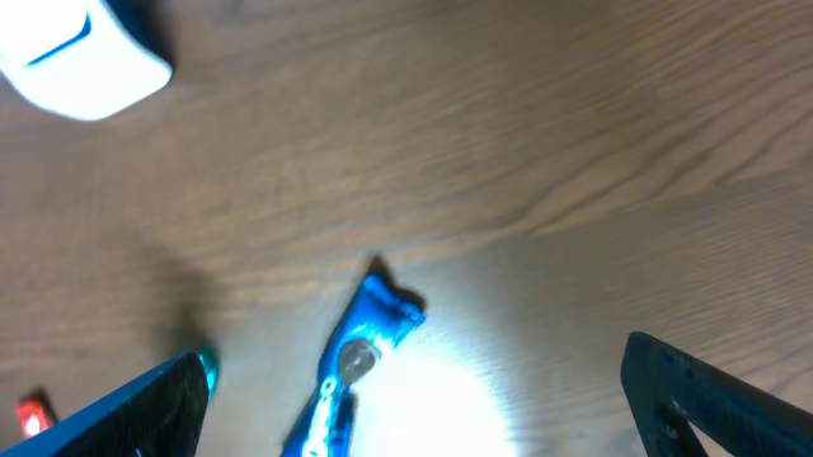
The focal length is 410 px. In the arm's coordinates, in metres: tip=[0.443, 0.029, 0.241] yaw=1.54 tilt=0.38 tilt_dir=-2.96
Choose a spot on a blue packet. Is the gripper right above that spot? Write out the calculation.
Blue packet: at (382, 316)
Going straight down, the gripper lands at: (429, 251)
Error right in the picture ≈ -0.036 m
Error up in the picture ≈ -0.049 m
Picture right, in the arm's axes = (cos(yaw), sin(yaw)) = (cos(1.54), sin(1.54)) = (0.031, 1.000)
Picture up, in the arm's axes = (-sin(yaw), cos(yaw)) = (-1.000, 0.031)
Move = error right × picture right + error up × picture up = -0.036 × (0.031, 1.000) + (-0.049) × (-1.000, 0.031) = (0.048, -0.038) m
Goal = tip + move = (0.443, 0.029) + (0.048, -0.038) = (0.491, -0.009) m
Distance to move = √(0.048² + (-0.038)²) = 0.061 m
Lined up (within 0.02 m)? 0.061 ≥ 0.02, so no
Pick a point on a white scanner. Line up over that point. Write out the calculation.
White scanner: at (83, 65)
Going straight down, the gripper lands at: (429, 251)
Error right in the picture ≈ -0.242 m
Error up in the picture ≈ 0.135 m
Picture right, in the arm's axes = (cos(yaw), sin(yaw)) = (cos(1.54), sin(1.54)) = (0.031, 1.000)
Picture up, in the arm's axes = (-sin(yaw), cos(yaw)) = (-1.000, 0.031)
Move = error right × picture right + error up × picture up = -0.242 × (0.031, 1.000) + 0.135 × (-1.000, 0.031) = (-0.143, -0.238) m
Goal = tip + move = (0.443, 0.029) + (-0.143, -0.238) = (0.300, -0.209) m
Distance to move = √((-0.143)² + (-0.238)²) = 0.278 m
Lined up before moving (within 0.02 m)? 0.278 ≥ 0.02, so no
